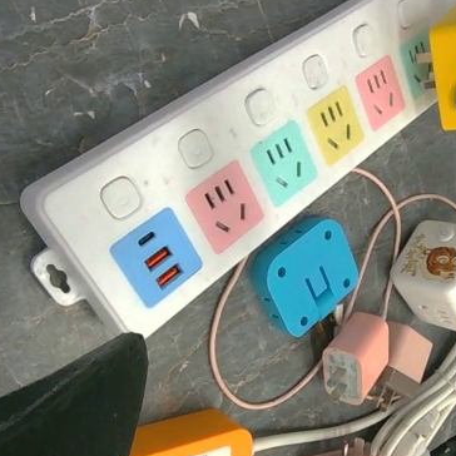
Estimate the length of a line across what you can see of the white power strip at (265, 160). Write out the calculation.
Real span: about 7.9 cm
Endpoints: (217, 77), (297, 213)
Span in pixels = sqrt((297 - 217)^2 + (213 - 77)^2) = 158 px
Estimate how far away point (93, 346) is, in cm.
25.9
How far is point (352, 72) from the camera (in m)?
0.300
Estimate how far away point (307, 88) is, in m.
0.282
